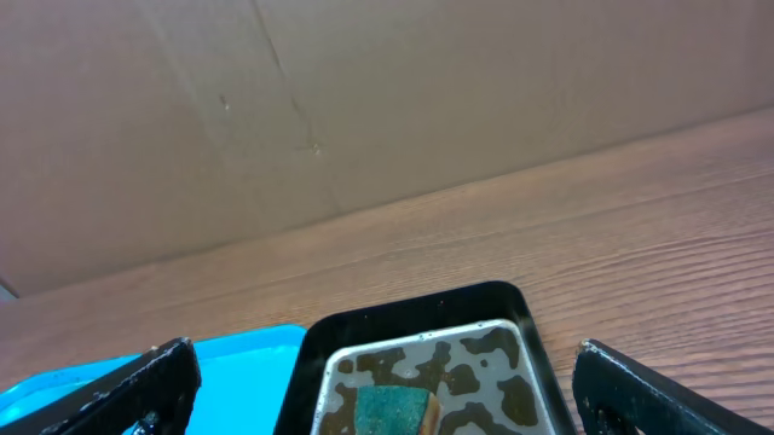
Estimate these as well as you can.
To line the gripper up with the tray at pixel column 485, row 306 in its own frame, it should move 3.3 in to the right and 5.3 in down.
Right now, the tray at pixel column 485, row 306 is 9.9 in from the gripper tips.
